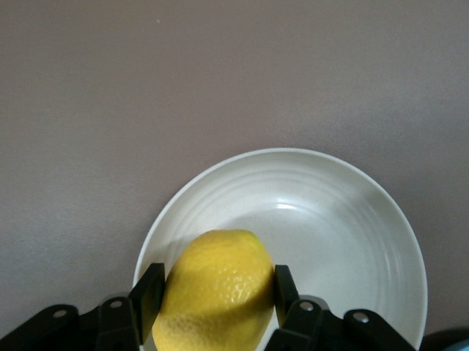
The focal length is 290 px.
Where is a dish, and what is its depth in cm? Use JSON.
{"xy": [325, 219], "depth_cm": 20.8}
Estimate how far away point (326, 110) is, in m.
0.220
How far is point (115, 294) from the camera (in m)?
0.204
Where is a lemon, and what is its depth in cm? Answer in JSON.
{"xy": [217, 306], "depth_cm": 13.7}
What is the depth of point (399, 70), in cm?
22.6
